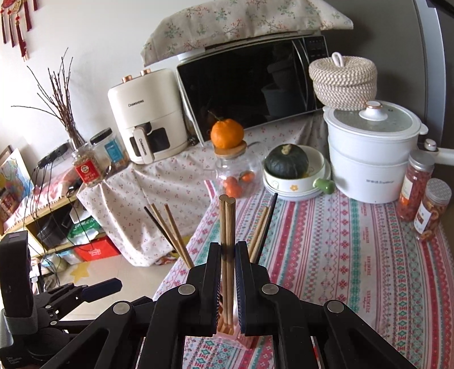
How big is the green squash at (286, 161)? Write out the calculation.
True size ≈ 8.0 cm
Endpoints: (286, 144), (286, 179)
Size in pixels = 179 - 144 = 35 px
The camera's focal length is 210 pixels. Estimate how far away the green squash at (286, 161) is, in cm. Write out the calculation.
Distance from the camera = focal length * true size / size in pixels = 210 * 8.0 / 35 = 48.0 cm
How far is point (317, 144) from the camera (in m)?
0.698
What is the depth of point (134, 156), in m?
0.661
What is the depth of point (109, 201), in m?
0.678
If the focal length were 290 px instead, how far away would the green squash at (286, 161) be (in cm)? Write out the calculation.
Distance from the camera = focal length * true size / size in pixels = 290 * 8.0 / 35 = 66.3 cm
